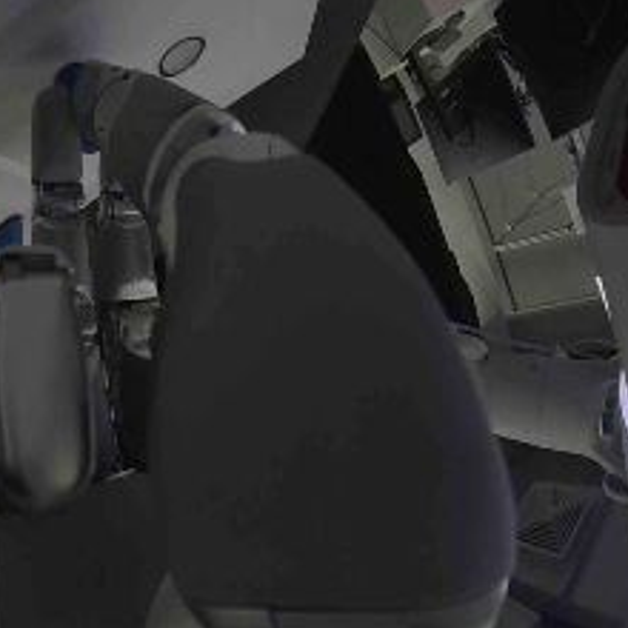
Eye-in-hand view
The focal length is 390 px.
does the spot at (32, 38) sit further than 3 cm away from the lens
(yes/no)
yes
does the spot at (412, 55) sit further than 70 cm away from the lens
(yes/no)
yes
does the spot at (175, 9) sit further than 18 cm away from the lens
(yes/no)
no
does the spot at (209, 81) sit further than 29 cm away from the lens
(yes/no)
no
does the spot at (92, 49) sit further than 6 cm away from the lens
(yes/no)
yes
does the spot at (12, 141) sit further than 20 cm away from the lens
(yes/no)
no
